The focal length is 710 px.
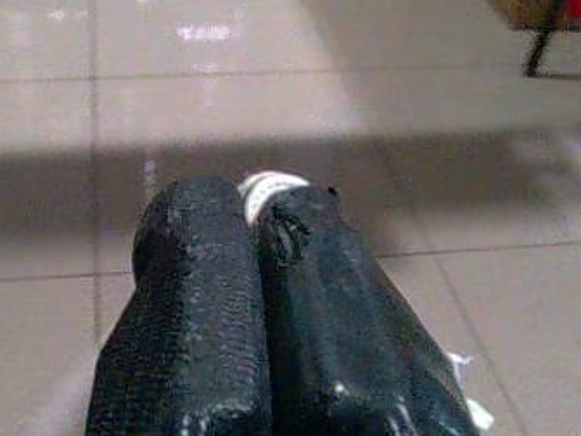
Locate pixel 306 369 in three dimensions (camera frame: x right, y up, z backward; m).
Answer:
(0.001, -0.013, -0.063)

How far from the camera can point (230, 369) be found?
0.199ft

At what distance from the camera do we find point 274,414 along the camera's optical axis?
0.212 ft

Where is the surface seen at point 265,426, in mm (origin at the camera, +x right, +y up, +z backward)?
(-2, -18, -61)

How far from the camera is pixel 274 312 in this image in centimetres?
7.1

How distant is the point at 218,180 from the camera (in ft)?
0.295

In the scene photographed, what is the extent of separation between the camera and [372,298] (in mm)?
71

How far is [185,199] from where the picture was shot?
0.084 meters

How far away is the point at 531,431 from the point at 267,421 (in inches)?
38.25

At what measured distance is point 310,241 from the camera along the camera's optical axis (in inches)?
3.07

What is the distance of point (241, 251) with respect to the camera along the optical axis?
75mm

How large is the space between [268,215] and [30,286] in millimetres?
937

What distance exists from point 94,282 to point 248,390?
0.952 m

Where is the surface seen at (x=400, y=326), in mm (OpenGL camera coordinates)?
(10, -10, -70)

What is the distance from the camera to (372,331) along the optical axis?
67 millimetres
